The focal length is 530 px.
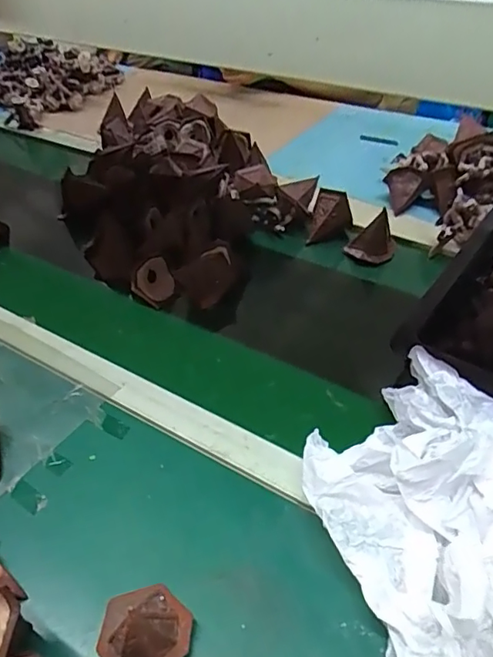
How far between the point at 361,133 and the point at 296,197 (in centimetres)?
30.1

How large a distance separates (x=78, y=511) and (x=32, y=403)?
15.2 centimetres

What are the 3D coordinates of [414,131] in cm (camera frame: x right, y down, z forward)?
(30.1, -35.0, 103.9)

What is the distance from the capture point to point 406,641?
0.34 meters

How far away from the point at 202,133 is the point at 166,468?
2.165ft

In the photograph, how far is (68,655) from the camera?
1.138ft

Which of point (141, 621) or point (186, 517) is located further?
point (186, 517)

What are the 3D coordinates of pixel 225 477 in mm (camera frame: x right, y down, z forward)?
(-20, 135, 466)

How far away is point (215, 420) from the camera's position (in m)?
0.51

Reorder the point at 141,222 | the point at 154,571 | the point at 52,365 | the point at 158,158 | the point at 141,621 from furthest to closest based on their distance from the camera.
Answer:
the point at 158,158 > the point at 141,222 > the point at 52,365 > the point at 154,571 > the point at 141,621

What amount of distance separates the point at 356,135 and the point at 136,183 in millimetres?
440

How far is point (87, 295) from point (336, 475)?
56.9 centimetres

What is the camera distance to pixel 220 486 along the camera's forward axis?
45.8 centimetres

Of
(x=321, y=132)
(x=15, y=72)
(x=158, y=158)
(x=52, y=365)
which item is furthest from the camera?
(x=15, y=72)

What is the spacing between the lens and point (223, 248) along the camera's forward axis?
678 mm

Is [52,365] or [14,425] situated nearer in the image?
[14,425]

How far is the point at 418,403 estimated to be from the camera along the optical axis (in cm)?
44.7

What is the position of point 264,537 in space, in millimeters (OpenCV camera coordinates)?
(14, 173, 421)

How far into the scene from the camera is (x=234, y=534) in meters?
0.42

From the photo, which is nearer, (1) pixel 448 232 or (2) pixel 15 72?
(1) pixel 448 232

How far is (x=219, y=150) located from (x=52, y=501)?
66.1 centimetres

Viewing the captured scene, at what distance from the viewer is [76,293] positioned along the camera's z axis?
2.732 ft

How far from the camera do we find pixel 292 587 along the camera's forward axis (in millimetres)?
389
